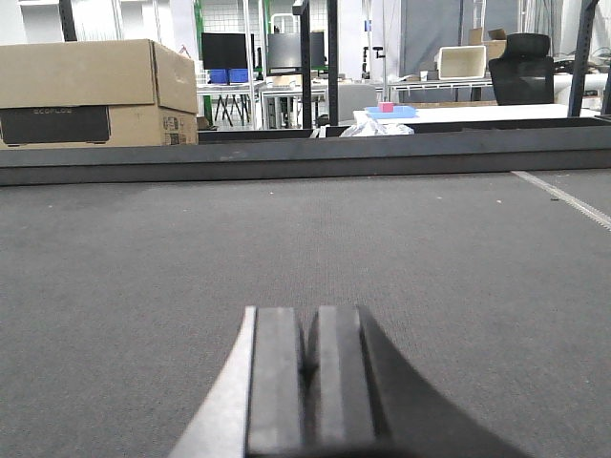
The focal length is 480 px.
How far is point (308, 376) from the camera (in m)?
0.093
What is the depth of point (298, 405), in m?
0.084
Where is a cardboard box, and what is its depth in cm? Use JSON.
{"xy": [77, 94], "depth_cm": 98.2}
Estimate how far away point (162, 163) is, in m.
0.992
